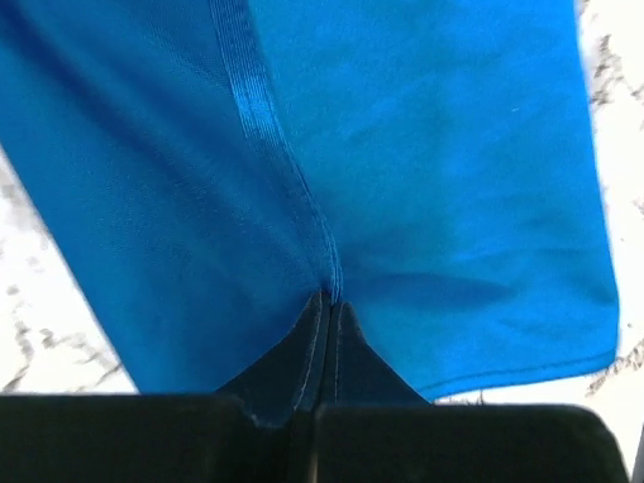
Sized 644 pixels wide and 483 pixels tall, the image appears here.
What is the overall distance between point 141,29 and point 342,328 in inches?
3.76

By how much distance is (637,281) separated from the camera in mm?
183

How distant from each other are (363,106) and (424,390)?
103 millimetres

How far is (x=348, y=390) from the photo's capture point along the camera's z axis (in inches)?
3.17

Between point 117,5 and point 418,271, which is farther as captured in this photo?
point 418,271

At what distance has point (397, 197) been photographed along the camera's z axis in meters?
0.155

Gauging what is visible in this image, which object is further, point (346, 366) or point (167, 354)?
point (167, 354)

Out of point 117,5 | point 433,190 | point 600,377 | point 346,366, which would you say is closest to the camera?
point 346,366

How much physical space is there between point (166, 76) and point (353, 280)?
82 millimetres

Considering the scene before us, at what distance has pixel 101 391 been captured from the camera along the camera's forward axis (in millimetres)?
168

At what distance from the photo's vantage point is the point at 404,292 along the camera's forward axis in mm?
166

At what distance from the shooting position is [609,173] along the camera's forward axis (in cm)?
16.6

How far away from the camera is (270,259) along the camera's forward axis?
0.157 meters

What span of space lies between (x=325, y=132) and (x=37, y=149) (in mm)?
80

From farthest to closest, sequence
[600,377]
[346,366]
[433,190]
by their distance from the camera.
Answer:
[600,377], [433,190], [346,366]

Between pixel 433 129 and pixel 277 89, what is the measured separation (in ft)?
0.158

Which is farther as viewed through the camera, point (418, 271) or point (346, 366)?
point (418, 271)

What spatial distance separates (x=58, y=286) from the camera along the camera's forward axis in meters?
0.155

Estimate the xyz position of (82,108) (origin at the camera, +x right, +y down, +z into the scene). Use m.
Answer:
(-0.066, -0.037, 0.141)

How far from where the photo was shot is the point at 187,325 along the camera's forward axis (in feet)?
0.532

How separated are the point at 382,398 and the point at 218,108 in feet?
0.326

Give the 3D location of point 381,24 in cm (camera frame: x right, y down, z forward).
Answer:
(1.7, -6.2, 14.1)

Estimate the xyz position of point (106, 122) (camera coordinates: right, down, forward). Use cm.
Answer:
(-6.0, -3.3, 14.2)
